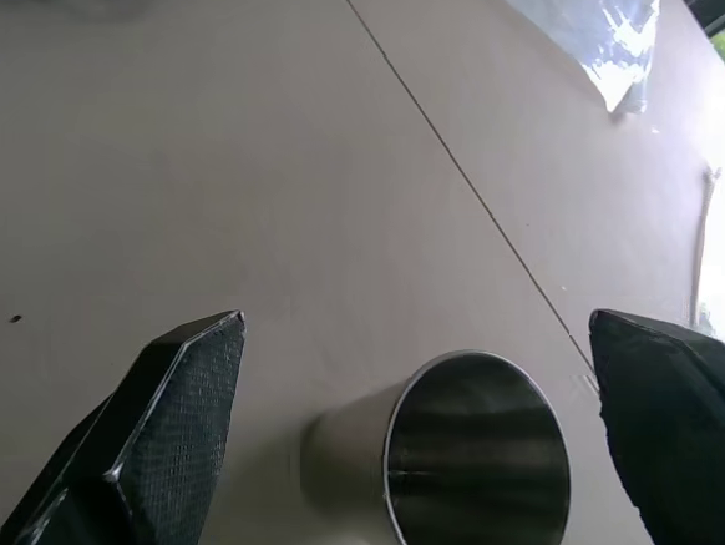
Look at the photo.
1. Please tell me the depth of the spot at pixel 292,425 as seen from the camera. [metres] Return JSON.
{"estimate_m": 0.19}
2. What's the distance to the spot at pixel 354,102 from the camera position? [metres] Return JSON.
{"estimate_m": 0.25}
3. I want to know how far the spot at pixel 579,131 is from the camera. [metres] Return JSON.
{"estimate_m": 0.33}
4. Does the camera see the spot at pixel 417,95 from a shorter distance than the spot at pixel 643,296? Return JSON.
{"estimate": true}
5. What's the 3D distance the spot at pixel 417,95 to the spot at pixel 292,425? [metres] Return JSON.
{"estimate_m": 0.19}
